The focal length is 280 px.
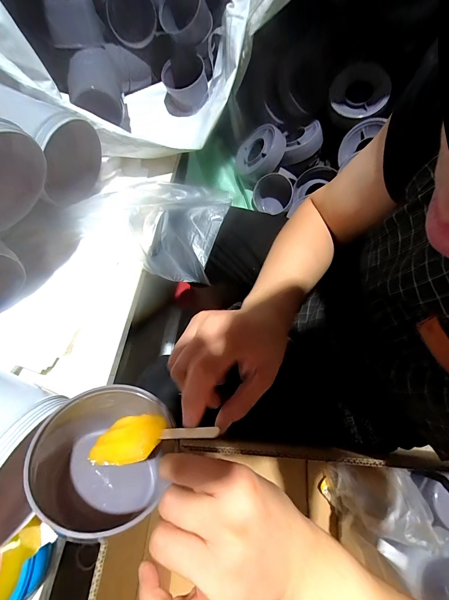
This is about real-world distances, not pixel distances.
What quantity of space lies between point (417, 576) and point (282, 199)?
93.1 cm

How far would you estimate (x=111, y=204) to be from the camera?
501mm

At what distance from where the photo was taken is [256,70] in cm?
68.2

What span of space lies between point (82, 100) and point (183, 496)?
26.63 inches

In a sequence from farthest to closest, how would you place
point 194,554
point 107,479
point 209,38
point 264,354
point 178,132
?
point 178,132 → point 209,38 → point 107,479 → point 264,354 → point 194,554

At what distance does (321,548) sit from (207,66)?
1.014 m

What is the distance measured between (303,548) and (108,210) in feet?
1.749

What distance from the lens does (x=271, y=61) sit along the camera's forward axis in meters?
0.701

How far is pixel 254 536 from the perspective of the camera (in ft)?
0.581

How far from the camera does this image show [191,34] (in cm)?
62.8

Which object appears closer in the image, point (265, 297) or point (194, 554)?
point (194, 554)

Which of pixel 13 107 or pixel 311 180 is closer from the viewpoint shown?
pixel 13 107

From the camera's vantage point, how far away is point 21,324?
1.548 ft

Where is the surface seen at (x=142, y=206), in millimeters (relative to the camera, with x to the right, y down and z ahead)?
(-157, -179, 530)

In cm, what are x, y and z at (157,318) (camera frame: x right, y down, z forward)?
(-22.8, 6.5, 94.2)

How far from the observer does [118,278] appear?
0.547 meters

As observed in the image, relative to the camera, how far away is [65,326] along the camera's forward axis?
0.506 meters

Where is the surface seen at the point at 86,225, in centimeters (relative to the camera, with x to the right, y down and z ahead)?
(-25.5, -13.7, 51.3)

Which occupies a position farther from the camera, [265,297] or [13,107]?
[13,107]

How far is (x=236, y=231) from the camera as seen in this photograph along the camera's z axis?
0.567 metres

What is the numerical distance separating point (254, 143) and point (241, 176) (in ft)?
0.326

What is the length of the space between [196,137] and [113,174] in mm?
331

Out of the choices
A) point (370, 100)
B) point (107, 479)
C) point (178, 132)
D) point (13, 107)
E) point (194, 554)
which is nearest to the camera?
point (194, 554)
